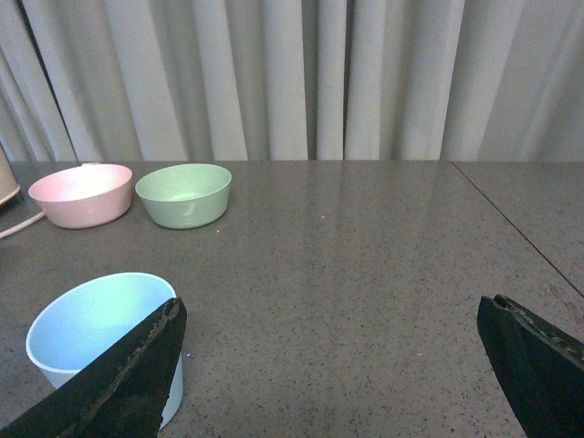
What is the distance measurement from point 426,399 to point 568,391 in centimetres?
19.8

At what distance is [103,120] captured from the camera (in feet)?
2.17

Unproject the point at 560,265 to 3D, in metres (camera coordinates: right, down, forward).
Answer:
(0.279, 0.044, 0.374)

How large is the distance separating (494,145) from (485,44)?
0.18 metres

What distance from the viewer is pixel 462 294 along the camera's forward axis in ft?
1.11

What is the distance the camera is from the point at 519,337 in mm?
83

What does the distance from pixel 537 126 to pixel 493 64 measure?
0.521 ft

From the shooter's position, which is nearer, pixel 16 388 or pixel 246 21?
pixel 16 388

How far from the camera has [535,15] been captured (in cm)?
53.8

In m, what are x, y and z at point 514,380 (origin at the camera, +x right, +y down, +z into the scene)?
(0.053, 0.038, 0.086)

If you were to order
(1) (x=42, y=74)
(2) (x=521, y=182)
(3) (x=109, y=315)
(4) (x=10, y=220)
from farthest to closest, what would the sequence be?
(1) (x=42, y=74) > (2) (x=521, y=182) > (4) (x=10, y=220) > (3) (x=109, y=315)

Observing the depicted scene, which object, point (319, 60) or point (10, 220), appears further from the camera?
point (319, 60)

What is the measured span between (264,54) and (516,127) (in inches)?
17.93

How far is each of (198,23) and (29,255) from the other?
0.40 metres

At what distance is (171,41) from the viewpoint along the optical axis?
58.5cm

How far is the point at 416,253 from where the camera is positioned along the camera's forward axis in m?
0.40

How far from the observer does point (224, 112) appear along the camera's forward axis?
0.62 meters

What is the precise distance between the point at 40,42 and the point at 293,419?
66.1cm

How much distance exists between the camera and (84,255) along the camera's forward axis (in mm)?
400

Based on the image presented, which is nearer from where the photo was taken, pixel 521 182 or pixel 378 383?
pixel 378 383

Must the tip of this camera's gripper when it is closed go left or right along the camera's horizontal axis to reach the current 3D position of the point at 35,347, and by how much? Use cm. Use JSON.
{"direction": "left", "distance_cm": 14.6}

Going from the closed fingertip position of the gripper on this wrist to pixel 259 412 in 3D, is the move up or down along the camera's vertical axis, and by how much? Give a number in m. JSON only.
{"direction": "down", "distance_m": 0.103}

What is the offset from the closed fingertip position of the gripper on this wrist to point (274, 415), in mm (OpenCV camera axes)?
(-20, 104, 138)

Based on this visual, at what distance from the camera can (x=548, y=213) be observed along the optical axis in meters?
0.47

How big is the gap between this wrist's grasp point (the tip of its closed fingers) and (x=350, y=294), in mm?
247

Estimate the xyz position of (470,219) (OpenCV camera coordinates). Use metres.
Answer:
(0.226, -0.005, 0.459)

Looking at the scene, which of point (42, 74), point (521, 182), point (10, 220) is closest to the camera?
point (10, 220)
